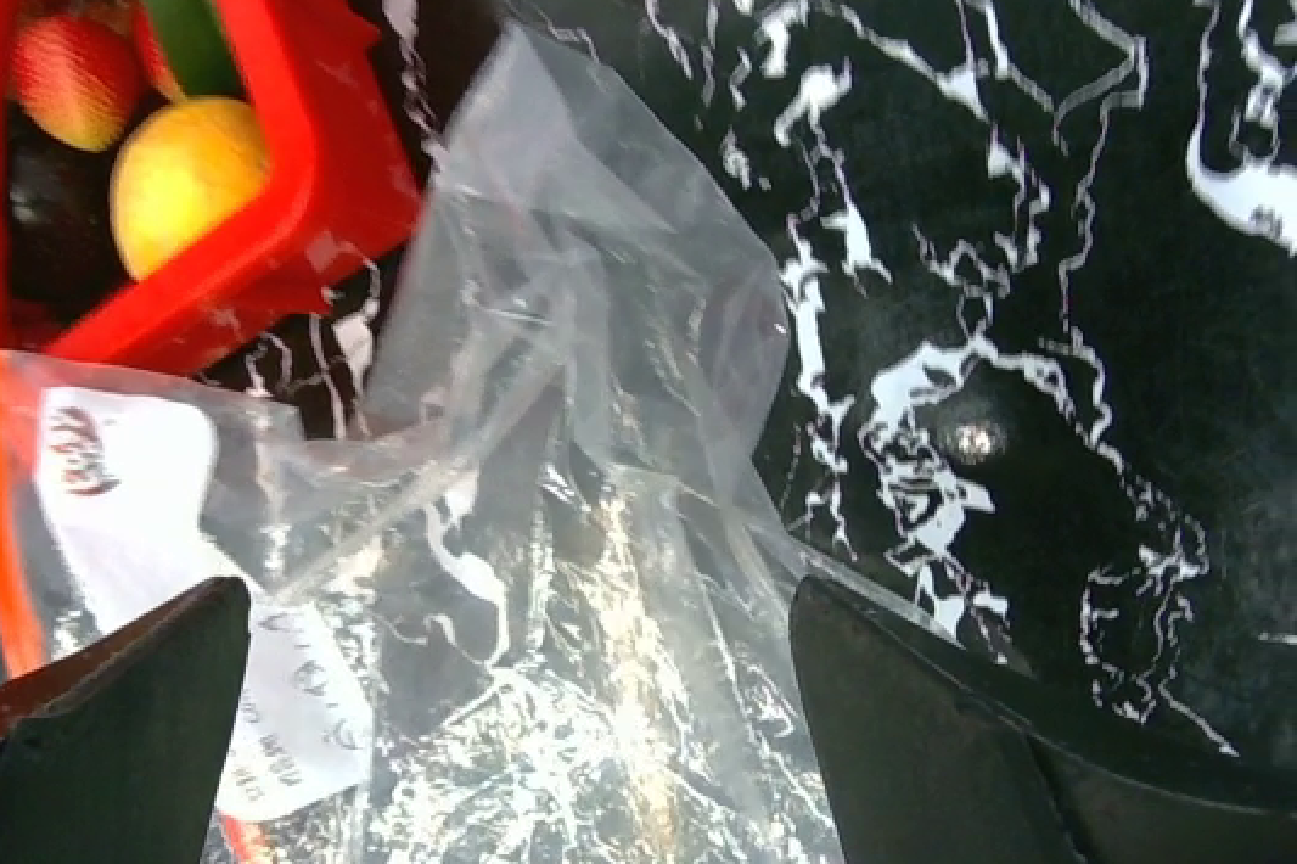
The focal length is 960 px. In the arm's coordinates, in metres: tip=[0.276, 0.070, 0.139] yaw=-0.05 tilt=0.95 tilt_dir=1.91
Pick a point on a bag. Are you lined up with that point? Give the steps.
Bag: pixel (568, 687)
Where the gripper would land, going straight down: (734, 538)
Gap right in the picture ≈ -0.049 m
Gap up in the picture ≈ -0.045 m
Picture right, in the arm's axes = (cos(yaw), sin(yaw)) = (cos(-0.05), sin(-0.05)) = (0.999, -0.050)
Picture up, in the arm's axes = (-sin(yaw), cos(yaw)) = (0.050, 0.999)
Move = gap right × picture right + gap up × picture up = -0.049 × (0.999, -0.050) + (-0.045) × (0.050, 0.999) = (-0.051, -0.043) m
New position = tip + move = (0.276, 0.070) + (-0.051, -0.043) = (0.225, 0.027) m
Distance to move = √((-0.051)² + (-0.043)²) = 0.067 m
Lined up (within 0.02 m)? 0.067 ≥ 0.02, so no
